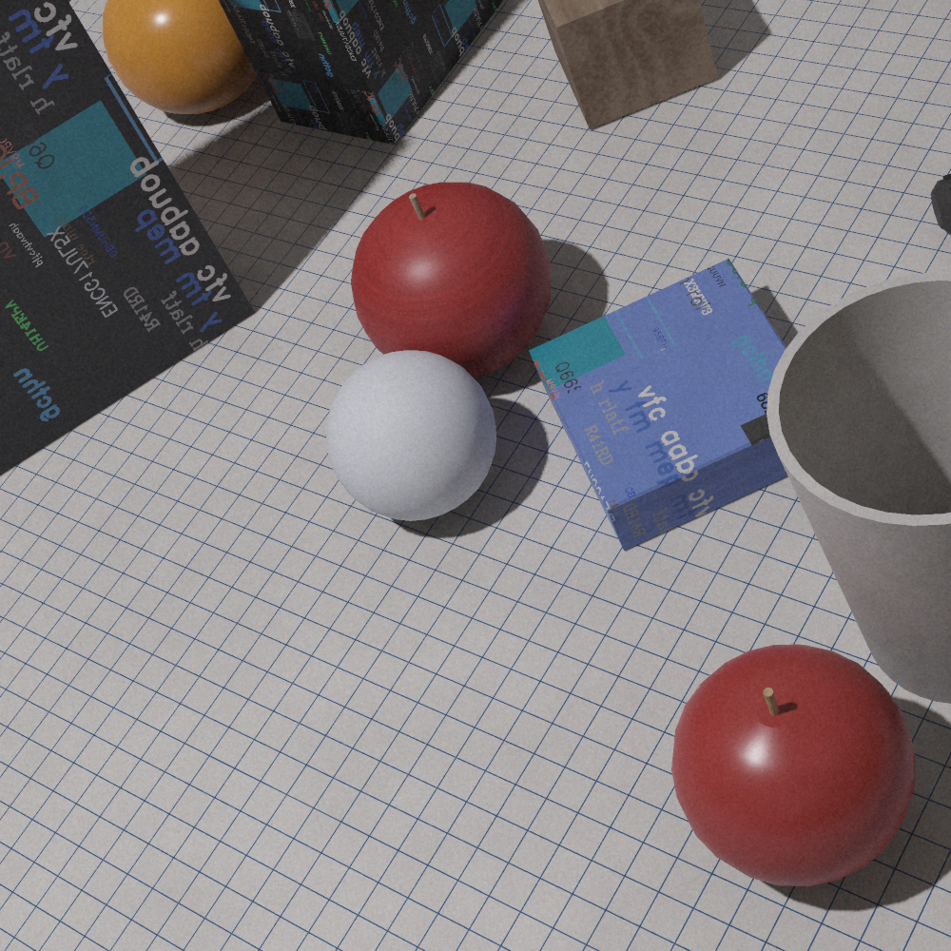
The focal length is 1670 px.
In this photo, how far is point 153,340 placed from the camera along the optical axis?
64.3 cm

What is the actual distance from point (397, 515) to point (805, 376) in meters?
0.165

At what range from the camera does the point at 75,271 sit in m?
0.607

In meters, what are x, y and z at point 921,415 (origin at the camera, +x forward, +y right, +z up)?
(0.463, 0.123, 0.017)

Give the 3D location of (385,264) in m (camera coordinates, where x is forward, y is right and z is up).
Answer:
(0.564, -0.030, 0.071)

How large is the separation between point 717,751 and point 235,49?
0.411 meters

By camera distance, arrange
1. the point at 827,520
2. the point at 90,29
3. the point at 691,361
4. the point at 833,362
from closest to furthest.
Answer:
the point at 827,520 → the point at 833,362 → the point at 691,361 → the point at 90,29

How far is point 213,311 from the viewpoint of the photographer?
0.648 meters

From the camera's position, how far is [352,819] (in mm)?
511

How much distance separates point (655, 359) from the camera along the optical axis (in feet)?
1.811

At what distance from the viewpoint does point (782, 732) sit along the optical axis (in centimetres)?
42.1

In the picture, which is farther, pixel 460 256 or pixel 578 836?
pixel 460 256

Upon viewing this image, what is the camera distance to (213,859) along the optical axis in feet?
1.698

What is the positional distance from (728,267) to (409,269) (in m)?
0.108

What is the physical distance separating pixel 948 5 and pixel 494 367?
0.773 ft

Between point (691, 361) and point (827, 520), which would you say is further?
point (691, 361)

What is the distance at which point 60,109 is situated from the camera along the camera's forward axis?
564 mm
